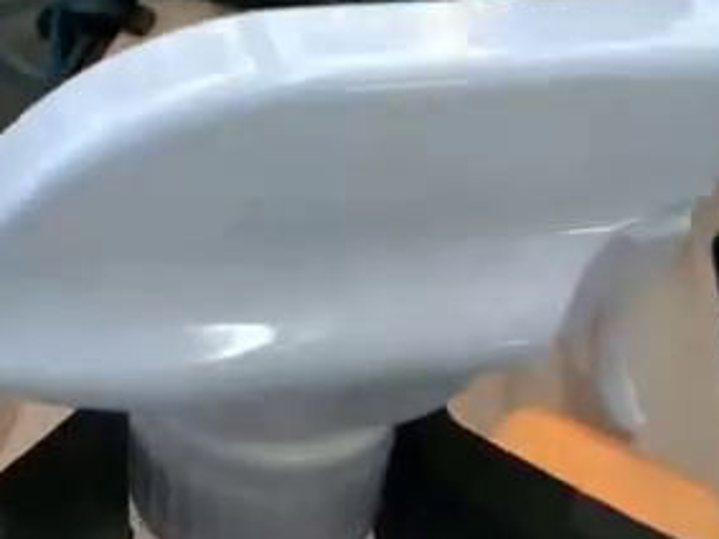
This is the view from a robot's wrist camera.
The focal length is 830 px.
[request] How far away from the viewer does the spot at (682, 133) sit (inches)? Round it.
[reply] That's 3 inches.
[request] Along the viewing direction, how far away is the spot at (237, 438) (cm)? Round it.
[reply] About 8 centimeters.
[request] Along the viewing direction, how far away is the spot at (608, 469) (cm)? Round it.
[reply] It's roughly 34 centimeters from the lens.
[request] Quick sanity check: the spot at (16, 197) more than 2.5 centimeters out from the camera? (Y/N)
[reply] Y
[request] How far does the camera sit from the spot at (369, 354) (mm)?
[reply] Approximately 74 millimeters.
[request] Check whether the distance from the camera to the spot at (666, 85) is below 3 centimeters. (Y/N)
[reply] N
